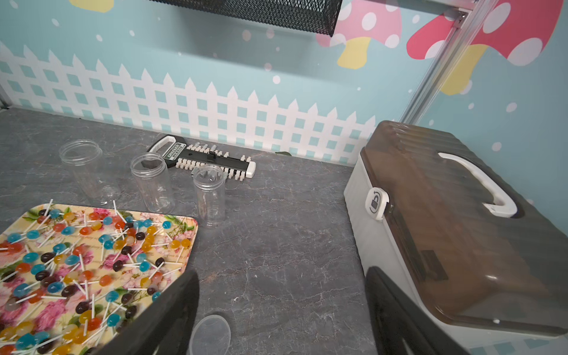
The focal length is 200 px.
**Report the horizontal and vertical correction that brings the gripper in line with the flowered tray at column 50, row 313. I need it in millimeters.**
That's 315 millimeters left and 196 millimeters down.

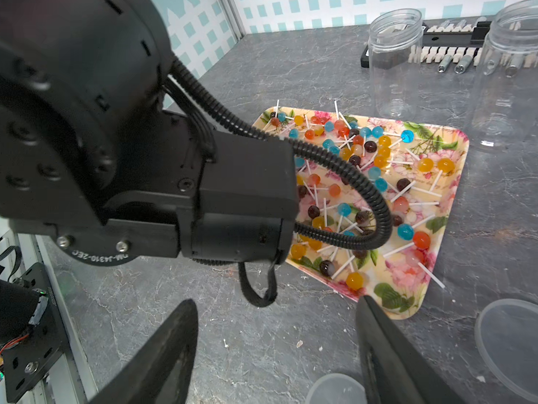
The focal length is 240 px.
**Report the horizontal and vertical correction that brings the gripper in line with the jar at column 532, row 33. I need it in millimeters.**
That's 207 millimeters right and 98 millimeters up.

